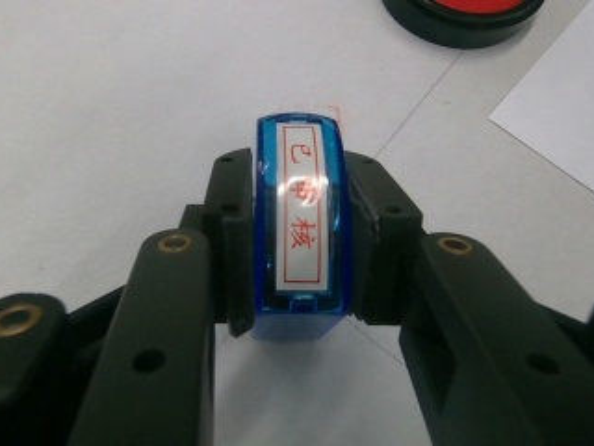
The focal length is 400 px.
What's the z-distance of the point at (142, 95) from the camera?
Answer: About 15.5 cm from the camera.
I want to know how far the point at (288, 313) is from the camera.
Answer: 9.4 cm, roughly.
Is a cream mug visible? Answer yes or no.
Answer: no
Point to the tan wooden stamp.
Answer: I don't see any tan wooden stamp in this image.
